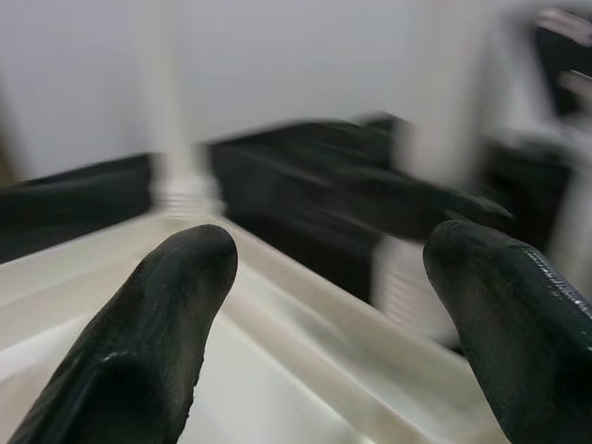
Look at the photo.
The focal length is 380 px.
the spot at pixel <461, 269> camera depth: 83 millimeters
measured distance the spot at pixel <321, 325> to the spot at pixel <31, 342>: 197 millimeters
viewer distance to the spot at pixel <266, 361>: 244 millimeters
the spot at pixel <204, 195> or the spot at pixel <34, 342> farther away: the spot at pixel <204, 195>
